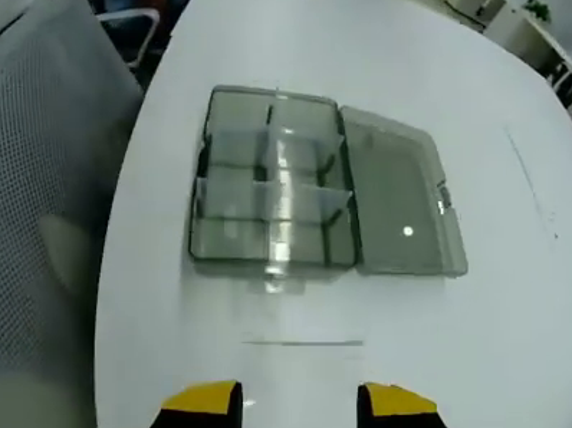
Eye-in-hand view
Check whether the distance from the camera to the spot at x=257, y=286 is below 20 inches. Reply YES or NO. YES.
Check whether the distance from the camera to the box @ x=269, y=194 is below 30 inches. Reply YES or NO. YES.
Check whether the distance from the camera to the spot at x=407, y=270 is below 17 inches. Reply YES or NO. YES.
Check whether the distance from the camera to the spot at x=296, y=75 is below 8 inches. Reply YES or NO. NO.
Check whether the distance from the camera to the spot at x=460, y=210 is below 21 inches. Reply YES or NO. YES.
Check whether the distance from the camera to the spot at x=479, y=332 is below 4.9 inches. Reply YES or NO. NO.
